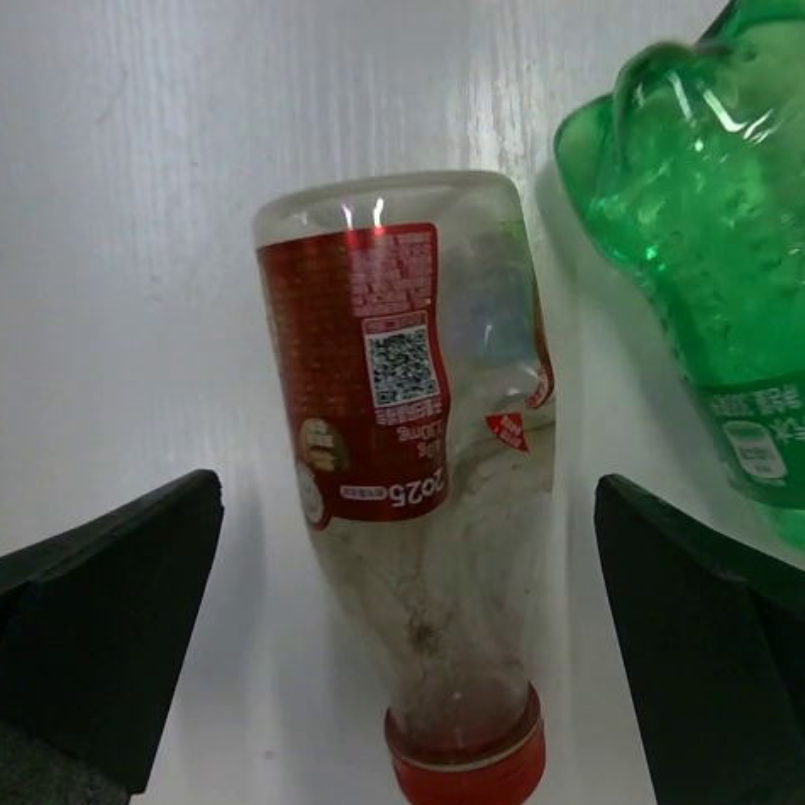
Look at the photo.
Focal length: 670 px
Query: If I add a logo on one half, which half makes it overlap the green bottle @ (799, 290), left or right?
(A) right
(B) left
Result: (A)
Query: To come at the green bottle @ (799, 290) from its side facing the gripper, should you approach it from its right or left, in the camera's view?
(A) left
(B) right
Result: (A)
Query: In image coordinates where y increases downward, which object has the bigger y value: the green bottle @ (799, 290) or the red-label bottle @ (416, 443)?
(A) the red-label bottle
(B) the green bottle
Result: (A)
